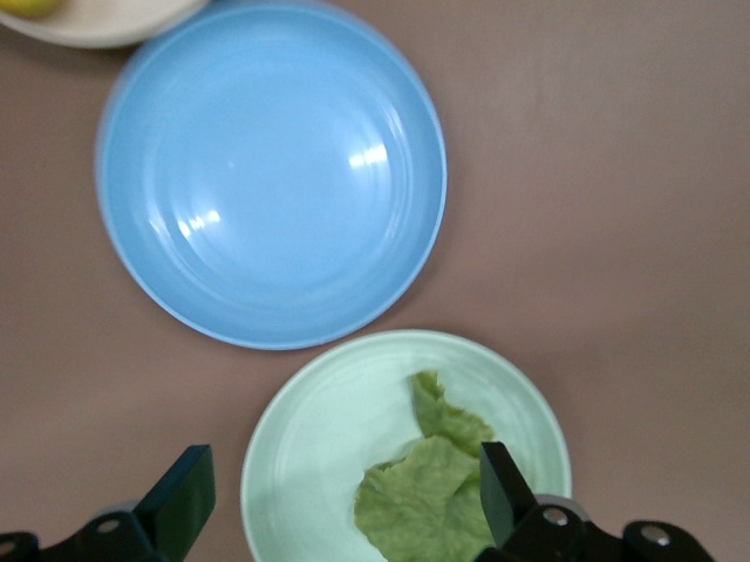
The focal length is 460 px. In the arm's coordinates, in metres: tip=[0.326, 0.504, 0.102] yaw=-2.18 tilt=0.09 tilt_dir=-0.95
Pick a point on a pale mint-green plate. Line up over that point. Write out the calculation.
Pale mint-green plate: pixel (318, 434)
Spot straight below the gripper: (352, 382)
Gap right in the picture ≈ -0.021 m
Gap up in the picture ≈ -0.031 m
Picture right, in the arm's axes = (cos(yaw), sin(yaw)) = (cos(-2.18), sin(-2.18)) = (-0.572, -0.820)
Picture up, in the arm's axes = (-sin(yaw), cos(yaw)) = (0.820, -0.572)
Move = gap right · picture right + gap up · picture up = -0.021 · (-0.572, -0.820) + (-0.031) · (0.820, -0.572) = (-0.013, 0.035) m
Goal = tip + move = (0.326, 0.504) + (-0.013, 0.035) = (0.313, 0.539) m
Distance to move = √((-0.013)² + 0.035²) = 0.037 m
Lined up already (within 0.02 m)? 0.037 ≥ 0.02, so no
